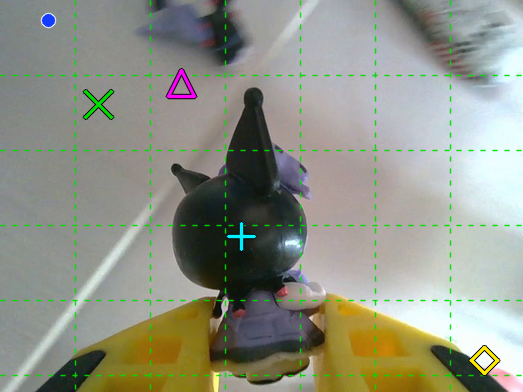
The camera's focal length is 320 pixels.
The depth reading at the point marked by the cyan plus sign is 7.8 cm.
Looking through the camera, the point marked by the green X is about 16.8 cm away.
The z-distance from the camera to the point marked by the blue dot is 17.3 cm.
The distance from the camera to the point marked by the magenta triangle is 18.2 cm.
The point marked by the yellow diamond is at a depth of 25.7 cm.
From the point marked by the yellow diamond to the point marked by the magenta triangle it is 30.9 cm.
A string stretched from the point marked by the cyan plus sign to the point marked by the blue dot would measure 18.0 cm.
